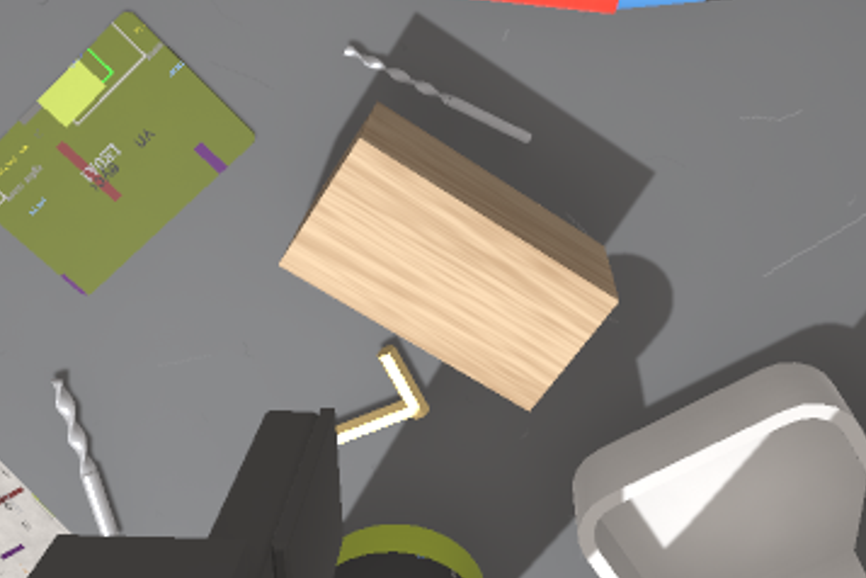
The arm's lateral step to align the jaws with the hex key is 5 cm to the left.
The sideways correction needed to align the end effector with the drill bit near (445,98) is 3 cm to the left.
The lateral correction needed for the card is to the left.
Seen from the wrist camera, the block near (452,258) is offset from the fingertips by 3 cm to the left.
The remaining forward travel before the fingers are even with the drill bit near (445,98) is 19 cm.
